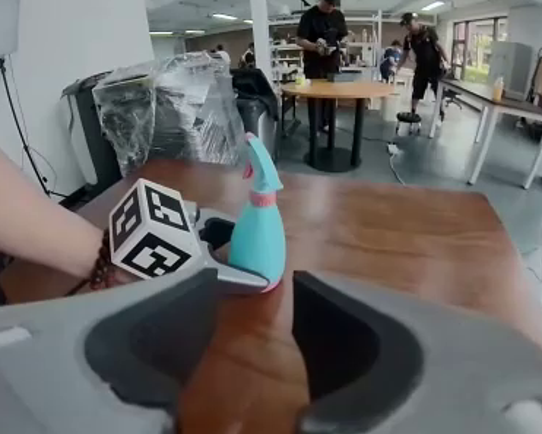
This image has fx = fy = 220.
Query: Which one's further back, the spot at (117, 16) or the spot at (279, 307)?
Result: the spot at (117, 16)
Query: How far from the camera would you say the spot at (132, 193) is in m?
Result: approx. 0.21 meters
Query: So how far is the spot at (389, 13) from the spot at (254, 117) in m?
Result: approx. 5.75 meters
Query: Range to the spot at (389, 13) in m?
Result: approx. 3.73 meters
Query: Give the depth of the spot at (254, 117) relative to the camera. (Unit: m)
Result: approx. 1.55 meters
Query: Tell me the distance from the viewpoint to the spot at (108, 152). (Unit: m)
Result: approx. 1.29 meters
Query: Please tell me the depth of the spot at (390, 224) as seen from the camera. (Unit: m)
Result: approx. 0.41 meters
